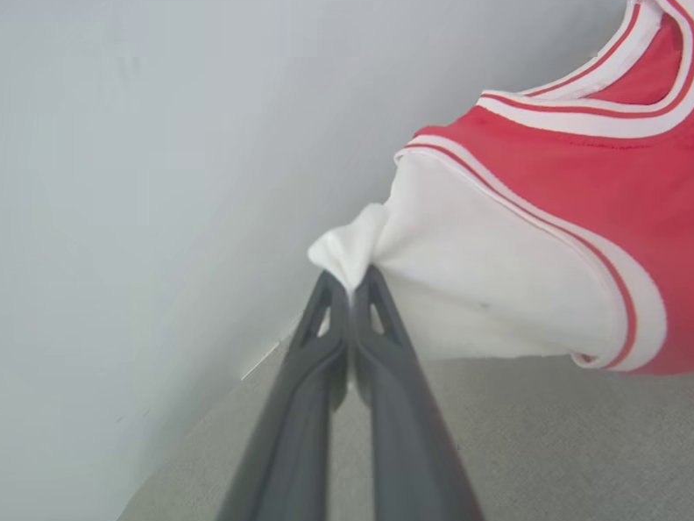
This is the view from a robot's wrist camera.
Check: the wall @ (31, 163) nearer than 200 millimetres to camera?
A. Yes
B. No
B. No
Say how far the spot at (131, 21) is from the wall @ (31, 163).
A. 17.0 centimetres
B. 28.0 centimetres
A. 17.0 centimetres
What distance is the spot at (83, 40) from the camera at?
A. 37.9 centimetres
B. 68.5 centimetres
A. 37.9 centimetres
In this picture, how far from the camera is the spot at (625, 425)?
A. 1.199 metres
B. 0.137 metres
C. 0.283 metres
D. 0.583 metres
C. 0.283 metres
